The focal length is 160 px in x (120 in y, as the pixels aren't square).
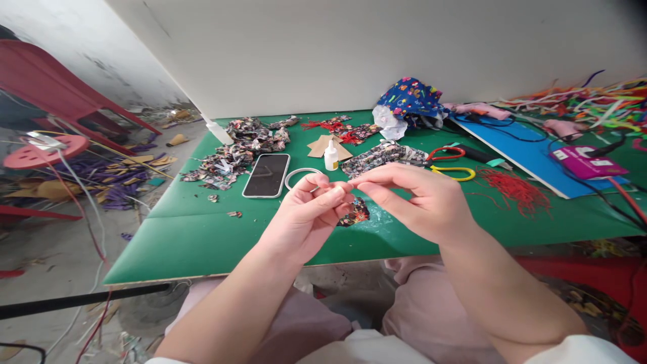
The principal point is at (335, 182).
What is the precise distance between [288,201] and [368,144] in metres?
0.346

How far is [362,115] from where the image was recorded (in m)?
0.526

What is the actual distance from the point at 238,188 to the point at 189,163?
0.602 ft

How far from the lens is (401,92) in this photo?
41.2 centimetres

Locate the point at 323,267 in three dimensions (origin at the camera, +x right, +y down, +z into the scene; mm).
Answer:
(-62, 575, 809)

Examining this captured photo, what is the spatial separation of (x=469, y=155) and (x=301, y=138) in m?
0.441

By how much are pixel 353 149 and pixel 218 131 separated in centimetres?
34.3

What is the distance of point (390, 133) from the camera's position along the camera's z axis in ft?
1.477

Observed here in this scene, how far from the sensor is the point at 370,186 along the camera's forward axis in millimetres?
128

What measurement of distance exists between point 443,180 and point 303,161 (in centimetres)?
32.7

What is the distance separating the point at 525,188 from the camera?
329mm

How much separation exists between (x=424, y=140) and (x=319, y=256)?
457mm

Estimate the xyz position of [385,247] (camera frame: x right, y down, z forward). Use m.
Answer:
(0.081, 0.139, 0.259)

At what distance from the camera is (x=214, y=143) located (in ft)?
1.436

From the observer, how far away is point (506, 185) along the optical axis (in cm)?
33.5

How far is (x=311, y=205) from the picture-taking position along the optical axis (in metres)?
0.136

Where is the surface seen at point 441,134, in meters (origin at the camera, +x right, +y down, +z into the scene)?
(0.305, -0.183, 0.458)

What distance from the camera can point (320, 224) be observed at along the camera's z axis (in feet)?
0.549
